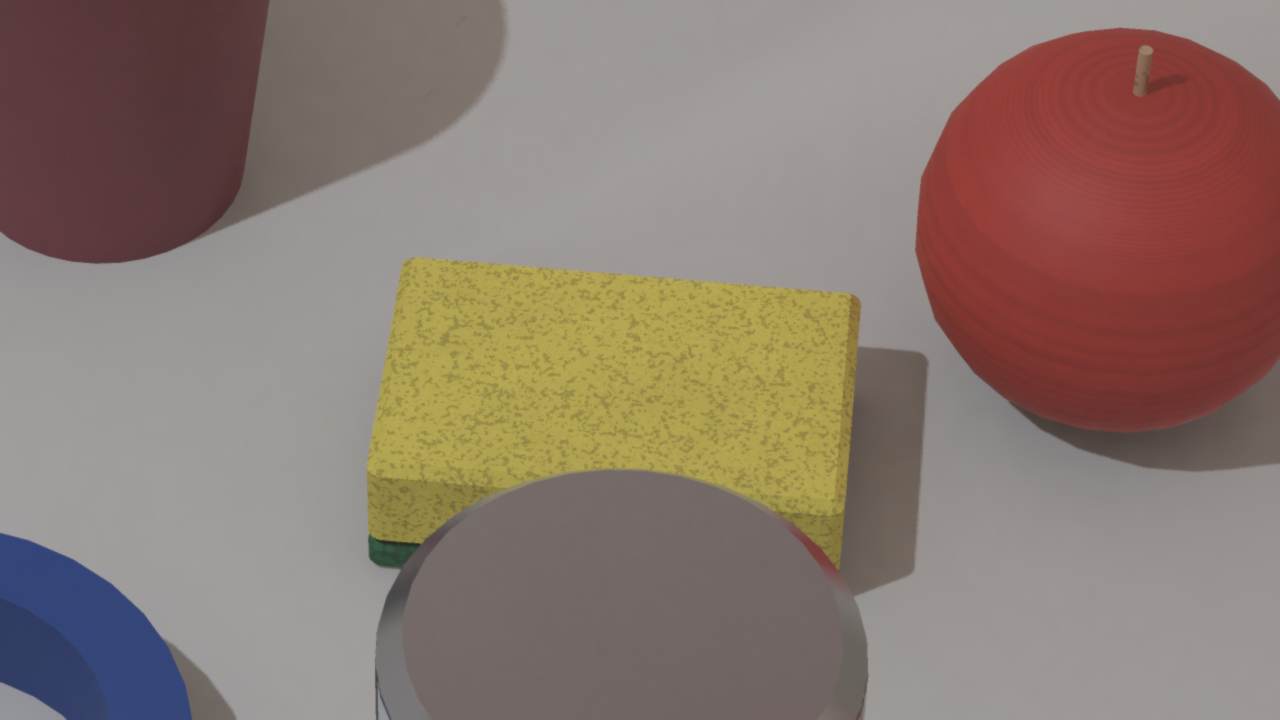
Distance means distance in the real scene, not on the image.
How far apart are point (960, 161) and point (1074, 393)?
0.154ft

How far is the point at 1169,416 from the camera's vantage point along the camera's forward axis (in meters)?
0.86

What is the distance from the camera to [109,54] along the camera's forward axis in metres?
0.86

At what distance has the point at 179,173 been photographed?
899 mm

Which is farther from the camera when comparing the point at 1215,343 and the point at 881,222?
the point at 881,222

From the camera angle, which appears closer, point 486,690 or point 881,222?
point 486,690

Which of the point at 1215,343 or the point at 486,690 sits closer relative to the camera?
the point at 486,690

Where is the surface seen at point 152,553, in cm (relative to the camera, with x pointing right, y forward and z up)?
(-8.9, 86.3, -3.5)

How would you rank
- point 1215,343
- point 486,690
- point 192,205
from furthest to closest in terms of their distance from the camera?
point 192,205
point 1215,343
point 486,690

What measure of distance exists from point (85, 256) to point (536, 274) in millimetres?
94

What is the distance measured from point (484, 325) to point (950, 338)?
0.282 feet

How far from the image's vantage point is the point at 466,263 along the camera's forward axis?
878mm

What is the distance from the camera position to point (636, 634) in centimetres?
70.8

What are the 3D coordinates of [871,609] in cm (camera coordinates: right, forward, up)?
(4.2, 85.8, -4.5)

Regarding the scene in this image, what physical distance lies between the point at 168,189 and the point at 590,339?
0.303ft

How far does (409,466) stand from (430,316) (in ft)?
0.12

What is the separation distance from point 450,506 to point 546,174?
0.11 m

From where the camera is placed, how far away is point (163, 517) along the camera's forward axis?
869mm

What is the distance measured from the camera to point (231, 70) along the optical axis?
888 mm

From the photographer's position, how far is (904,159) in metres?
0.94

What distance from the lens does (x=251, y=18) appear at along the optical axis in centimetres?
88.3

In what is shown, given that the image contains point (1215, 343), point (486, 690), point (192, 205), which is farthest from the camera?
point (192, 205)

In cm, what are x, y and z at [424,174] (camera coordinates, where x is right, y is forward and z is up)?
(-4.2, 93.3, 3.6)
